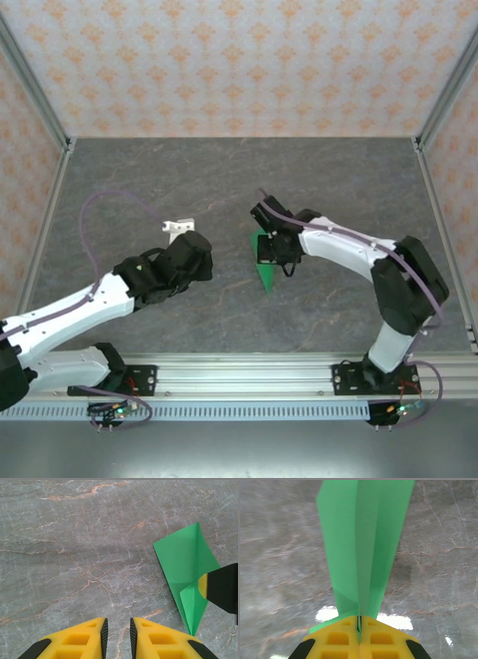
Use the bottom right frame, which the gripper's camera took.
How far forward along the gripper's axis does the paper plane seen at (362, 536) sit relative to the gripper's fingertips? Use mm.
64
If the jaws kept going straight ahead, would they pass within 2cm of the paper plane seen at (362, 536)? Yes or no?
no
